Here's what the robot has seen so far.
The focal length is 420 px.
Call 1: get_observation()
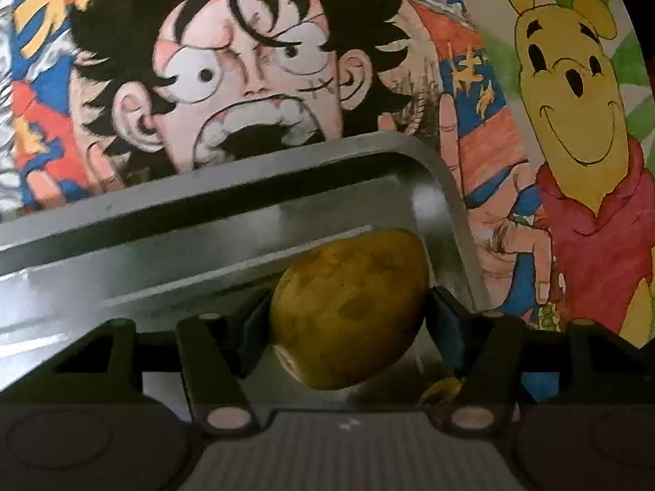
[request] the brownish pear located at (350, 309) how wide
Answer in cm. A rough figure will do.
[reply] 5
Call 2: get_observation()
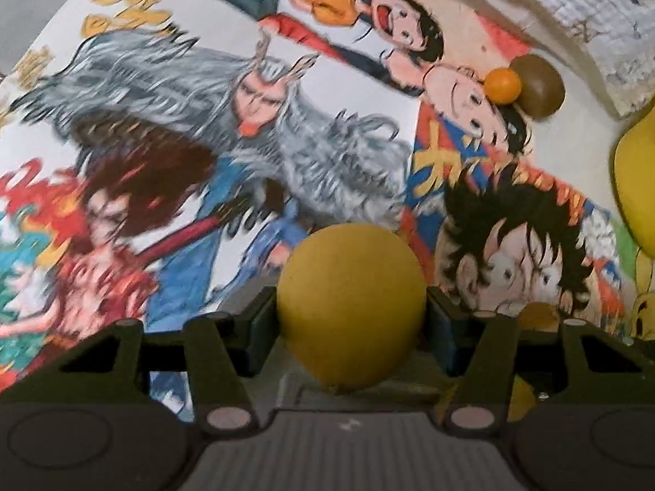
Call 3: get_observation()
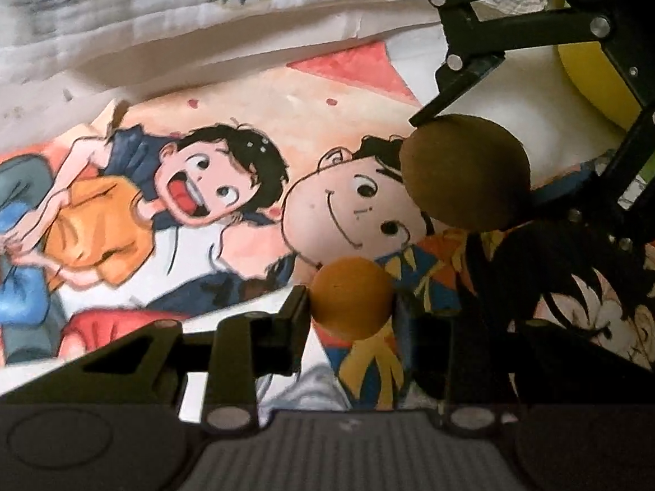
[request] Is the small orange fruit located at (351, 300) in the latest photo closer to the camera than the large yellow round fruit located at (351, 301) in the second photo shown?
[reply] No.
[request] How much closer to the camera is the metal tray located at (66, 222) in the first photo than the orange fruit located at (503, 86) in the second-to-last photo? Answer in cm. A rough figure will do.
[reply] 20
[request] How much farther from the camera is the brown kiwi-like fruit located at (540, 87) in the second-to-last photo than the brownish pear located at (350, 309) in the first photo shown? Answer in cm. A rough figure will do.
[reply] 23
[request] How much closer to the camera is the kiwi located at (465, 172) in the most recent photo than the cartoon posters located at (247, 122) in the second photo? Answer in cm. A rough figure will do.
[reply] 6
